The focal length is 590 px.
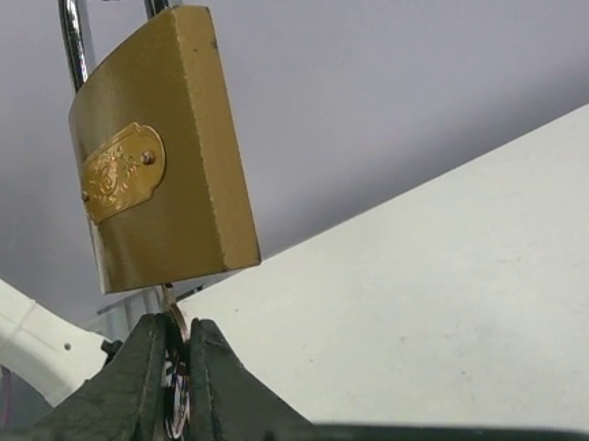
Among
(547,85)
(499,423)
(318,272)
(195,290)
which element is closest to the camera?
(499,423)

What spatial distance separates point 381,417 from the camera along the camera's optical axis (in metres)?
0.57

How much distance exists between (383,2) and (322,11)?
0.08 metres

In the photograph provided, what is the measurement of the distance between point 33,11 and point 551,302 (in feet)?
1.99

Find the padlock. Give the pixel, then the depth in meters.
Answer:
(161, 158), 0.114 meters

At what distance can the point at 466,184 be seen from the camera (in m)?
0.81

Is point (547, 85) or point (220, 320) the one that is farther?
point (547, 85)

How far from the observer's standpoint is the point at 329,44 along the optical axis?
29.52 inches

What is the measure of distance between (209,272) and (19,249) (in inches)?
28.10

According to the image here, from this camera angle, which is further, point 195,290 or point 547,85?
point 547,85

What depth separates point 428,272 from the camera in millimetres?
704

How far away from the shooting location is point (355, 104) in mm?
802

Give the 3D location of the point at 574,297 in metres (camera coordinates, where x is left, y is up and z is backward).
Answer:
(-0.265, -0.076, -0.619)

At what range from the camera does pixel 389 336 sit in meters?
0.65

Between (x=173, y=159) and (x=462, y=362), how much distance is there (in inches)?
21.10

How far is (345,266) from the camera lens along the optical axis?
2.472 ft

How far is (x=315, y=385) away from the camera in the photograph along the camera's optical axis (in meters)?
0.62

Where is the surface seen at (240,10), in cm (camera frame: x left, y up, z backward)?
(6.4, 24.0, -69.2)
